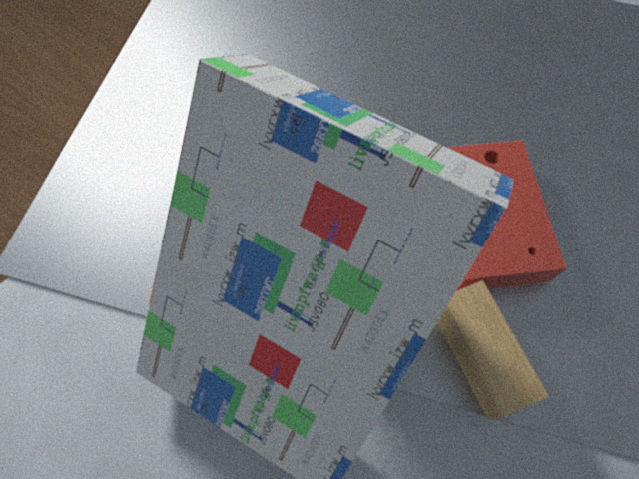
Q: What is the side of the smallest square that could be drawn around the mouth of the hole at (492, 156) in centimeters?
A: 1.3 cm
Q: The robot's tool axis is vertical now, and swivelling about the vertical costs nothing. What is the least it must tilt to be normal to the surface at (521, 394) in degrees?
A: 0 degrees
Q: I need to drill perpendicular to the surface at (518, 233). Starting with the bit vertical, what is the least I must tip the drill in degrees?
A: 0 degrees
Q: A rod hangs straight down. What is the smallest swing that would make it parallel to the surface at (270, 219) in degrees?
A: 38 degrees
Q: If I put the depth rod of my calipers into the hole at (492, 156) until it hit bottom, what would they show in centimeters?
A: 1.2 cm
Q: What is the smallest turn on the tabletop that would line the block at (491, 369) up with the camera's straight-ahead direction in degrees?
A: 23 degrees
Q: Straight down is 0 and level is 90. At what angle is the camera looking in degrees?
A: 24 degrees
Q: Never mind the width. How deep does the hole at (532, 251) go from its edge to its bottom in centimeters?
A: 0.8 cm
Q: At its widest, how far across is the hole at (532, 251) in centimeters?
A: 0.6 cm
